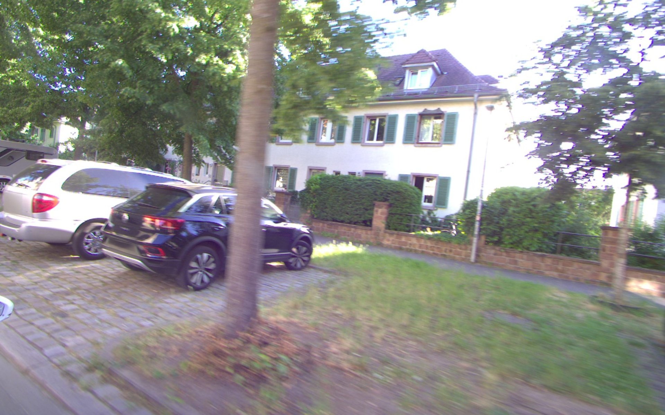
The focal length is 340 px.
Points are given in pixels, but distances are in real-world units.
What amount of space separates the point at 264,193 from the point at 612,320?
6.00 metres

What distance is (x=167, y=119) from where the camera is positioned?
546 inches

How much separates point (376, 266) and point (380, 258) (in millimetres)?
1105

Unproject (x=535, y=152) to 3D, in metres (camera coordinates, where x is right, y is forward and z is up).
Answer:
(3.88, 6.58, 1.19)

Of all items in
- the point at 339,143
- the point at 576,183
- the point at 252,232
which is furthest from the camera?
the point at 339,143

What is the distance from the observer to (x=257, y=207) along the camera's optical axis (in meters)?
2.83

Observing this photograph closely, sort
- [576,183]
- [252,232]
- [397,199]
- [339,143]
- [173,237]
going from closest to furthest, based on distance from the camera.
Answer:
[252,232], [173,237], [576,183], [397,199], [339,143]

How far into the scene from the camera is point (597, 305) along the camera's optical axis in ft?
20.0

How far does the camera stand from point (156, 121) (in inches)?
503

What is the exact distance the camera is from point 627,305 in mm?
6232

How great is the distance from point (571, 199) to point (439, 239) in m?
4.98

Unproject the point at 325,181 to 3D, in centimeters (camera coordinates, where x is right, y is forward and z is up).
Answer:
(-35, 1421, 141)

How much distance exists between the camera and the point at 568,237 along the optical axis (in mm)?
10510

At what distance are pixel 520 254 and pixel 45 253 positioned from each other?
11602 millimetres

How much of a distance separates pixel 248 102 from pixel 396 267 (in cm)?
601

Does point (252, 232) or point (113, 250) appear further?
point (113, 250)

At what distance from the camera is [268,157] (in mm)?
2878

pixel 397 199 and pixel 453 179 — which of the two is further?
pixel 453 179

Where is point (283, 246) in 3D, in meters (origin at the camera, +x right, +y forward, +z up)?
(-1.00, 6.82, -0.57)

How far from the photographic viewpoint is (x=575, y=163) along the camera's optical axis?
19.6 ft

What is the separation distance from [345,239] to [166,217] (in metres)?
8.82

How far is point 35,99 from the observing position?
46.6 ft

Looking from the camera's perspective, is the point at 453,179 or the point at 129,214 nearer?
the point at 129,214
